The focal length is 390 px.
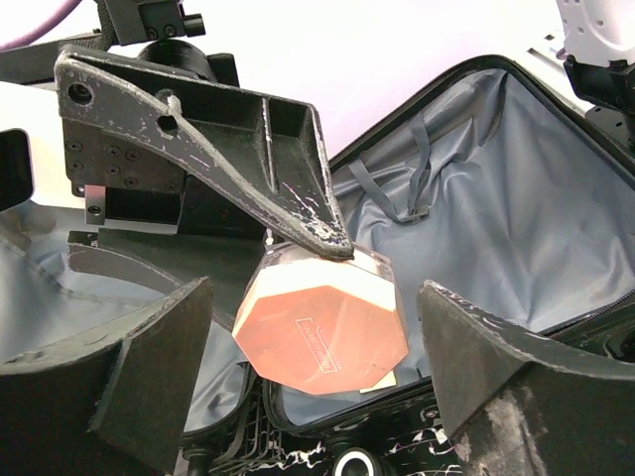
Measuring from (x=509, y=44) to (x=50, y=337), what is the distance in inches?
32.47

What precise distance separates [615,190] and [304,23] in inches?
18.81

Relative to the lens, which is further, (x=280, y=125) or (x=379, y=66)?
(x=379, y=66)

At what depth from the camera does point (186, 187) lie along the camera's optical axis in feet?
0.63

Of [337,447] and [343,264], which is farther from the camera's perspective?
[337,447]

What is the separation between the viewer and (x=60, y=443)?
2.51 inches

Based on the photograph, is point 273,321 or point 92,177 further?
point 92,177

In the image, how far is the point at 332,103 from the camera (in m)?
0.67

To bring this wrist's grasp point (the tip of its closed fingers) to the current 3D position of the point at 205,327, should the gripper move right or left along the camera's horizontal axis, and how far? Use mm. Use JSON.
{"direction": "left", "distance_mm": 40}

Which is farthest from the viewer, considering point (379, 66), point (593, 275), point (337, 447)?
point (379, 66)

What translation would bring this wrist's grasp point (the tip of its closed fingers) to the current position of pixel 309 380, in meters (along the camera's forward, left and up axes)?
(0.013, 0.002, -0.039)

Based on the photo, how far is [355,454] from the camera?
40.3cm

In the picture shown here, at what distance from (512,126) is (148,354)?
50.5 centimetres

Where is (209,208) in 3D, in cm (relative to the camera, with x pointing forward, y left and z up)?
(20.5, 5.8, 1.7)

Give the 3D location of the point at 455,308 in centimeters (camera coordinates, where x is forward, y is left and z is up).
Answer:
(11.3, -4.0, -2.0)

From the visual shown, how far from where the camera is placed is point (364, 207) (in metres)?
0.64

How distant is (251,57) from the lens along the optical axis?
2.010 feet

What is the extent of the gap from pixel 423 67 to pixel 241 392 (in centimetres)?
57.2

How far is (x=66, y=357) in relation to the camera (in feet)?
0.24

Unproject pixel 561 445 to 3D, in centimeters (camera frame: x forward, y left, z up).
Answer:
(6.5, -4.1, -3.5)

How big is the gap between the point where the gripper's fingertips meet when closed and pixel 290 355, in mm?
28

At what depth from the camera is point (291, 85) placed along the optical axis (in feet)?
2.13

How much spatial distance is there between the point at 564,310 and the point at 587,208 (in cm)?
10.8

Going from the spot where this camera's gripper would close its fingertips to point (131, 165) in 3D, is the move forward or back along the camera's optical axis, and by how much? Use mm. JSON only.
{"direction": "forward", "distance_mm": 27}

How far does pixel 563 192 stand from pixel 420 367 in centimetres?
24.6

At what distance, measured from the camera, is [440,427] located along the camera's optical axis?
1.332ft

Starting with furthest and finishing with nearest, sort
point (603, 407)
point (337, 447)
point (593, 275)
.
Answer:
point (337, 447) > point (593, 275) > point (603, 407)
